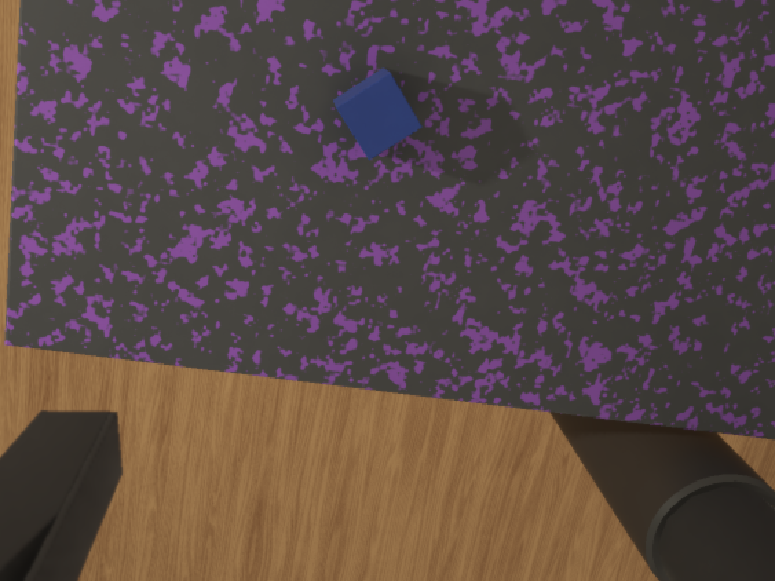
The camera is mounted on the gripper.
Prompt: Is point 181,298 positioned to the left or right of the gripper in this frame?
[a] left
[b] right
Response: a

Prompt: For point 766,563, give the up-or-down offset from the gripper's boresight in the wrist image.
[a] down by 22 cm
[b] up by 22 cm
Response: a

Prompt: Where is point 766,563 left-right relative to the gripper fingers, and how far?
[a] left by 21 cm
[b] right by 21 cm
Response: b

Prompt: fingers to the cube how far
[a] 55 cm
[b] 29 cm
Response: b

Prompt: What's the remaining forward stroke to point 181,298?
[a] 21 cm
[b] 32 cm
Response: b

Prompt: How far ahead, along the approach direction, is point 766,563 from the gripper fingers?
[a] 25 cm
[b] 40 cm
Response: a

